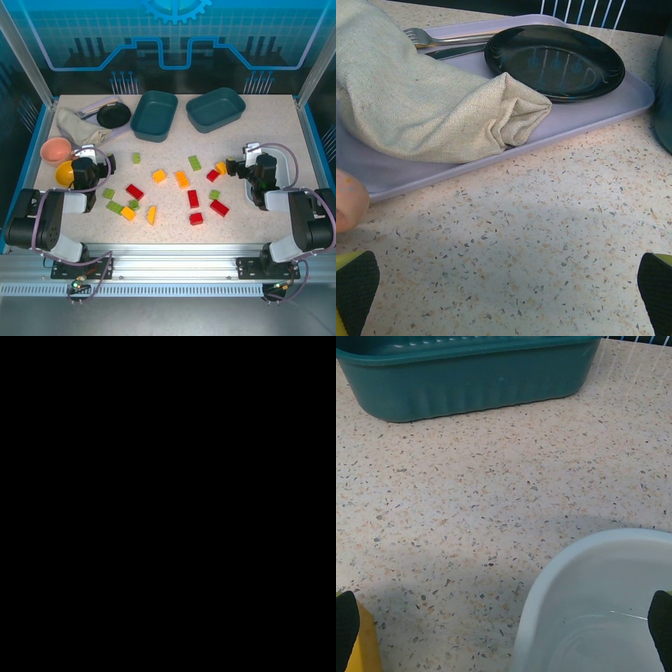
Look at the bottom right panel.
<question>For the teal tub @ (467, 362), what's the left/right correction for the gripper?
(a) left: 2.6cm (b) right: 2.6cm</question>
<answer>(a) left: 2.6cm</answer>
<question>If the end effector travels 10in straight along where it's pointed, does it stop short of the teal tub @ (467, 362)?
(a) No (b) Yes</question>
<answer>(a) No</answer>
